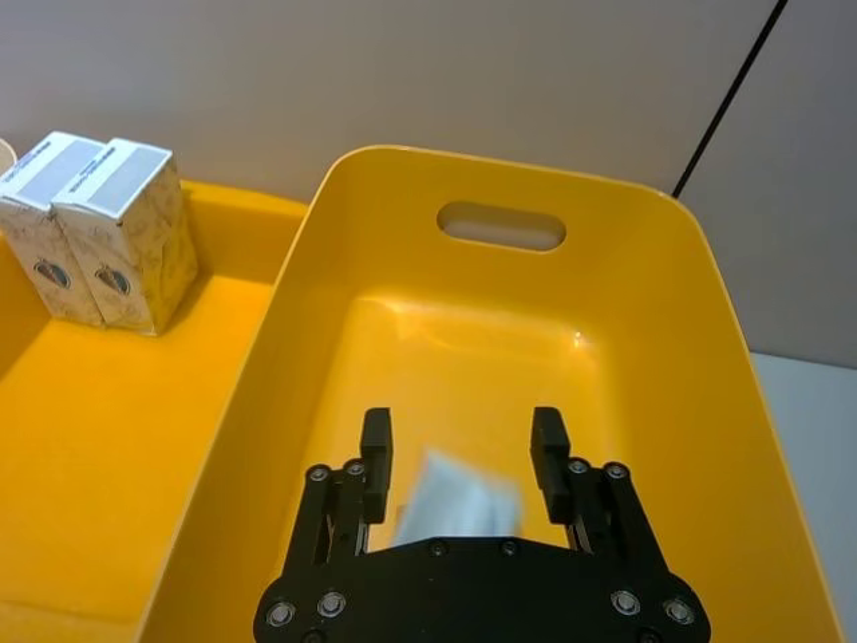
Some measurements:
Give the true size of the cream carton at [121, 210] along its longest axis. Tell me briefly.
close to 10.3 cm

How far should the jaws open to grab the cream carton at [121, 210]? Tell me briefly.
Approximately 6.4 cm.

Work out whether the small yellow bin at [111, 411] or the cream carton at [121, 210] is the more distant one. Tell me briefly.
The small yellow bin.

